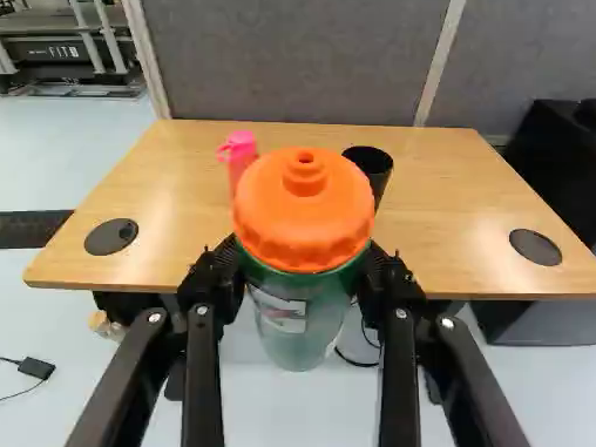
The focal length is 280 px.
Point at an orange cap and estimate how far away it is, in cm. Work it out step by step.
Pixel: (304, 198)
Endpoints: (234, 210), (373, 210)
Size in the image = 373 − 234 = 139 px
True size ≈ 6.3 cm
Distance = focal length × true size ÷ size in the image = 280 × 6.3 ÷ 139 = 12.7 cm
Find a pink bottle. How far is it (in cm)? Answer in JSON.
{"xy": [238, 151], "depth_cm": 49.1}
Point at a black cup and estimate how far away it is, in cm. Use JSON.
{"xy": [374, 162], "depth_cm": 51.1}
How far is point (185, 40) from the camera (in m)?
0.790
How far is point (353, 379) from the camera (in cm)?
95.5
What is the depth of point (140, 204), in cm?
60.7
